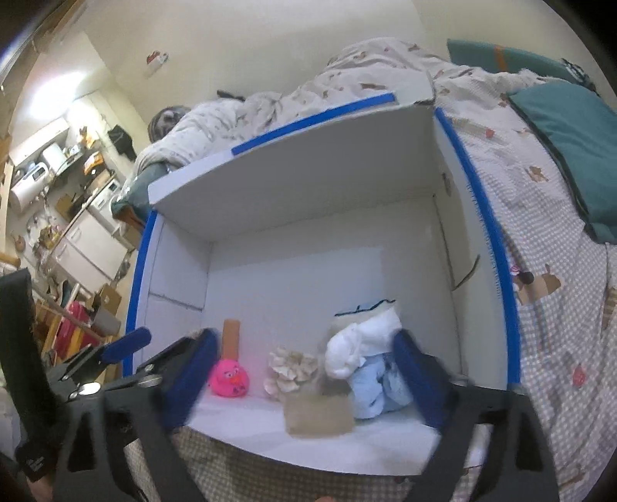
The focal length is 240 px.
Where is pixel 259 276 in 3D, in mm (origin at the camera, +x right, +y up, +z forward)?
(-59, -11, 295)

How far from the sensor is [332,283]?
0.249 m

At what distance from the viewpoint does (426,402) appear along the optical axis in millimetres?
67

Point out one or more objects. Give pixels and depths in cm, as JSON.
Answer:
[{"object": "plush toy", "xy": [229, 378], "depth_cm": 21.7}, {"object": "cream scrunchie", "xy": [291, 371], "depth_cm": 22.0}, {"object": "tag", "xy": [318, 415], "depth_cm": 14.8}]

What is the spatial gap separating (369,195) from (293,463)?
0.245 metres

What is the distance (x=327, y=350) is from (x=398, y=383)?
0.193 feet

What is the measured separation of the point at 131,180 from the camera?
633mm

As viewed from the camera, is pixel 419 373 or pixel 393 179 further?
pixel 393 179

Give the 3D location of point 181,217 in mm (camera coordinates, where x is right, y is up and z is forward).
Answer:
(-167, 67, 282)

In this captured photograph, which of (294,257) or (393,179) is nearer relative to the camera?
(393,179)

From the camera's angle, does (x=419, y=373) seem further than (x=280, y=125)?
No

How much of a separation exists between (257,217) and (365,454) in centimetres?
27.0

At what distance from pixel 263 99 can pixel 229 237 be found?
113.6cm

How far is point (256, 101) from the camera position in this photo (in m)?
1.042

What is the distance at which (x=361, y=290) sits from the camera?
0.766ft

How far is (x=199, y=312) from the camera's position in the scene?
315 mm

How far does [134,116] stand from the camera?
2231 mm

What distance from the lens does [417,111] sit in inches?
5.46
